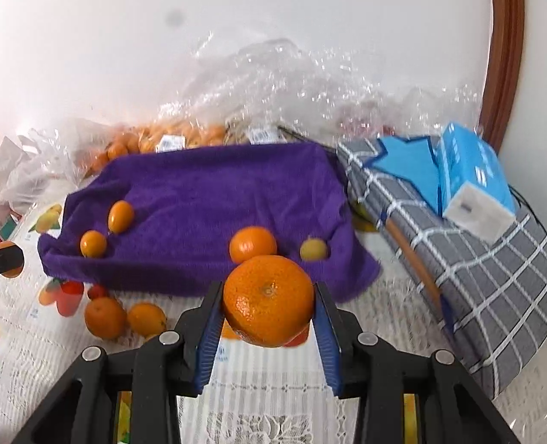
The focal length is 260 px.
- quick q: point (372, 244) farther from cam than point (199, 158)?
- no
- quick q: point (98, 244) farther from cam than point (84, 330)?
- yes
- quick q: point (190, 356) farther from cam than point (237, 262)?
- no
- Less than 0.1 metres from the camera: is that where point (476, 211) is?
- no
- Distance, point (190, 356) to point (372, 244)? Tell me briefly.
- Close to 0.238 metres.
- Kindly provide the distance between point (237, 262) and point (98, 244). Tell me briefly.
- Somewhere around 0.170 metres.
